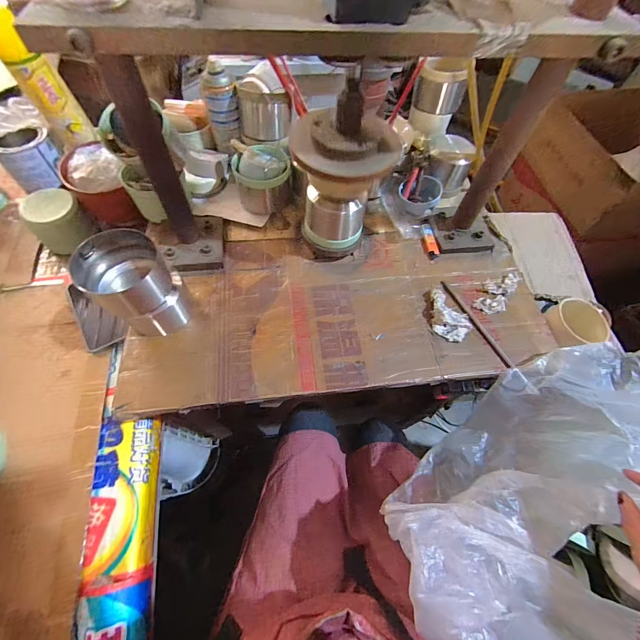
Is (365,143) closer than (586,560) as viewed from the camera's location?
Yes

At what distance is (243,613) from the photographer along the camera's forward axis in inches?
17.48

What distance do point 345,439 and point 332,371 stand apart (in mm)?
317

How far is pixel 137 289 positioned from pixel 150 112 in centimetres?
21.6

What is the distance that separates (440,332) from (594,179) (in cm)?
126.4

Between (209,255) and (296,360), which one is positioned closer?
(296,360)

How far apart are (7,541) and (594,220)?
1939mm

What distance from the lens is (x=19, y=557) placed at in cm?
38.6

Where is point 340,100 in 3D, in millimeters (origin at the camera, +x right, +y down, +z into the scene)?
(25, -269, 382)

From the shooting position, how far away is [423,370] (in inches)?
19.85

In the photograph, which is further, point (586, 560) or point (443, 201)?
point (443, 201)

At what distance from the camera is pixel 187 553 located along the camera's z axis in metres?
0.882

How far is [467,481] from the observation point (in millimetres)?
474

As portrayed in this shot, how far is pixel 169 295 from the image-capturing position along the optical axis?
469 mm

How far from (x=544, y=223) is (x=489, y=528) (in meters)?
0.662

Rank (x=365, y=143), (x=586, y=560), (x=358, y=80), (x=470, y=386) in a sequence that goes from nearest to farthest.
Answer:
1. (x=358, y=80)
2. (x=365, y=143)
3. (x=586, y=560)
4. (x=470, y=386)

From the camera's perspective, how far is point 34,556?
38.8 centimetres

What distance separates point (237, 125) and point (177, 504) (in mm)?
1009

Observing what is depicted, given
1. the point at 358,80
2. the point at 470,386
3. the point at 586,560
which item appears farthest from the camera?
the point at 470,386

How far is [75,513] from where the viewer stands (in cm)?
41.9

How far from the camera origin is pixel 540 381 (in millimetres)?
480

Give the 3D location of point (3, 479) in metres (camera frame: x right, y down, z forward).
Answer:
(-0.439, 0.220, 0.431)

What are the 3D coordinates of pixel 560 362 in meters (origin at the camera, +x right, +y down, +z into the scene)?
(0.384, 0.068, 0.497)
